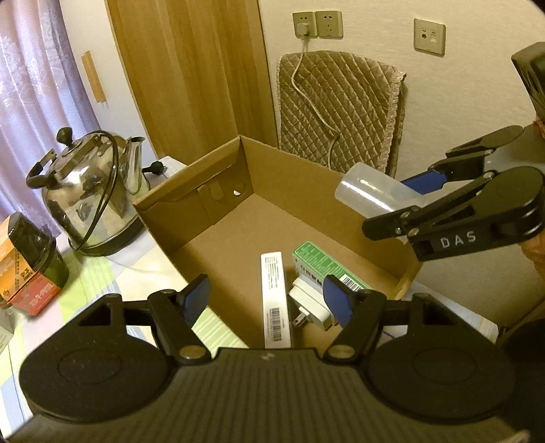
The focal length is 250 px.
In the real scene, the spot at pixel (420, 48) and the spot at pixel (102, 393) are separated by 75 centimeters, point to point.
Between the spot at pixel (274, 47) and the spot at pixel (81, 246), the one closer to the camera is the spot at pixel (81, 246).
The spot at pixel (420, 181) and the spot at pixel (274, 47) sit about 80 centimeters from each other.
